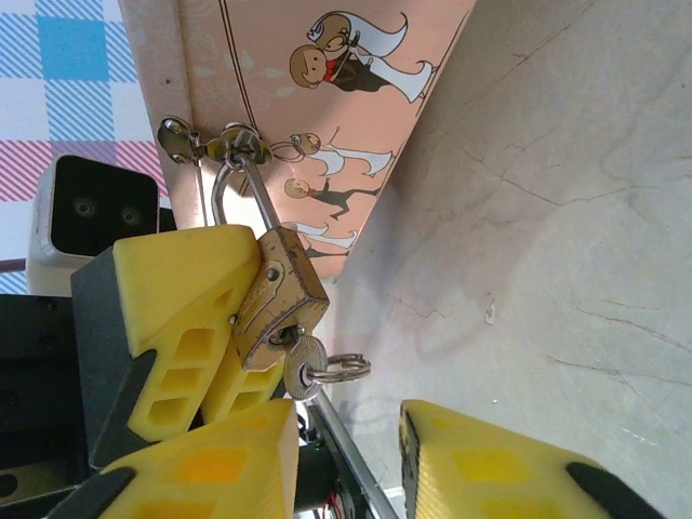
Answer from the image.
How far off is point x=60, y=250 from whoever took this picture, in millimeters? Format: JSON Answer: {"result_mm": 156}
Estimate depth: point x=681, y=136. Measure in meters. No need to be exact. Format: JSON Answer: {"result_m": 0.09}
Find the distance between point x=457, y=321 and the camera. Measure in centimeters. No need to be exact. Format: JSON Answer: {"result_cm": 19}
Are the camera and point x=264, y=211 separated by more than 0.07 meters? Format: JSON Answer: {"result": true}
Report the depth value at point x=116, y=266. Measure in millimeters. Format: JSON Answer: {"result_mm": 108}
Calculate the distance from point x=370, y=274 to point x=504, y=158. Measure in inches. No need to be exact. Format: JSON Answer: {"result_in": 6}
